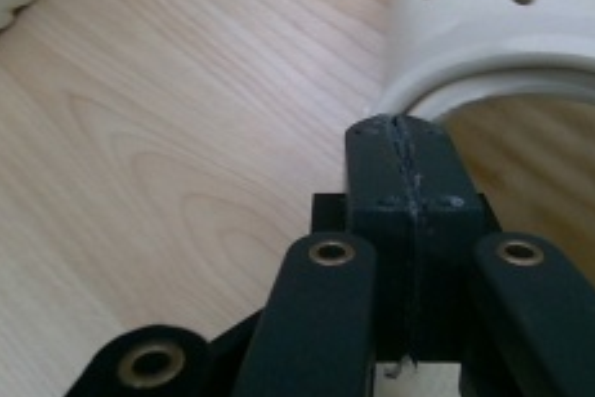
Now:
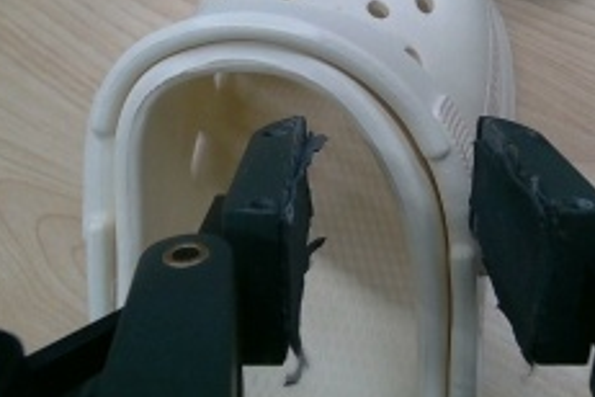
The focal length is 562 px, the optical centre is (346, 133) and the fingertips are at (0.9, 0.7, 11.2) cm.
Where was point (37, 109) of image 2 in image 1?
[180, 81]
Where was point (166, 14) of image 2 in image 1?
out of view
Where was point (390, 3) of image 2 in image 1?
out of view
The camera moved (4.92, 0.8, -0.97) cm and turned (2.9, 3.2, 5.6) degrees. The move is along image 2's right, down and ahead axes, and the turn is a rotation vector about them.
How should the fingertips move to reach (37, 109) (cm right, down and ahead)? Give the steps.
In image 1: (180, 81)
Lens distortion: small
Corrected for the turn = (180, 81) rotated by (-2.9, -3.2, -5.6) degrees = (143, 127)
Disparity in x = 143 - 37 = 106 px
Pixels from centre = 143 - 346 = -203 px
Depth = (focal length × move right - pixels from centre × move ahead) / disparity = (562 × 4.92 - (-203) × (-0.97)) / 106 = (2765.04 - 196.91) / 106 = 2568.13 / 106 = 24.2 cm
Right of the camera = (x - centre x) × depth / focal length = (37 - 346) × 24.2 / 562 = -13.3 cm
Down from the camera = (y - centre y) × depth / focal length = (109 - 133) × 24.2 / 562 = -1.0 cm
Offset = (right, down, depth) - fingertips = (-13.3, -1.0, 24.2) - (0.9, 0.7, 11.2) = (-14.2, -1.7, 13.0) cm
Between the fingers? no
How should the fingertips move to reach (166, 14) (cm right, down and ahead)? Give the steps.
In image 1: out of view, so can't triangulate
Depth ≈ 25.3 cm
Right of the camera = (x - centre x) × depth / focal length = (166 - 346) × 25.3 / 562 = -8.1 cm
Down from the camera = (y - centre y) × depth / focal length = (14 - 133) × 25.3 / 562 = -5.4 cm
Offset = (right, down, depth) - fingertips = (-8.1, -5.4, 25.3) - (0.9, 0.7, 11.2) = (-9.0, -6.1, 14.1) cm
Between the fingers? no
